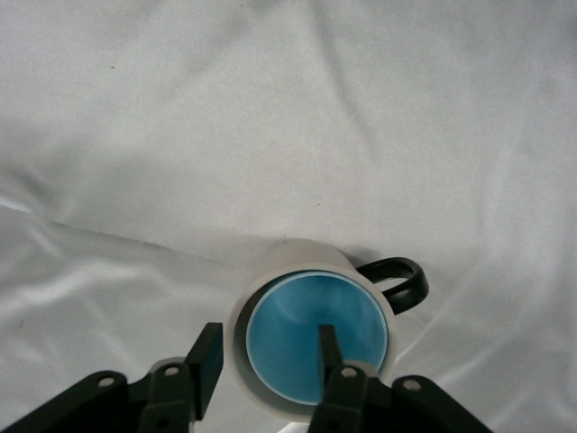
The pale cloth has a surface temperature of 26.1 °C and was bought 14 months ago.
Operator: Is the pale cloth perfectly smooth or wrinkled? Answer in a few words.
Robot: It is wrinkled
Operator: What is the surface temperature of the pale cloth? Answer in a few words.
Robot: 26.1 °C
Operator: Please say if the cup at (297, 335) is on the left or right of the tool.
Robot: right
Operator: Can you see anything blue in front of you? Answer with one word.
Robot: Yes
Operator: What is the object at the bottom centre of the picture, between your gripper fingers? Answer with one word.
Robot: Mug
